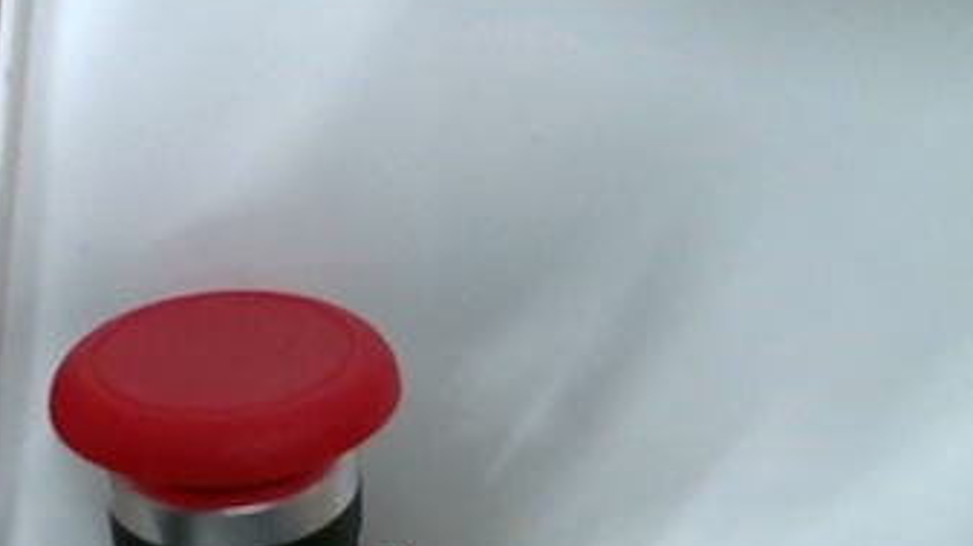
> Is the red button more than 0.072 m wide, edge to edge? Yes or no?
No
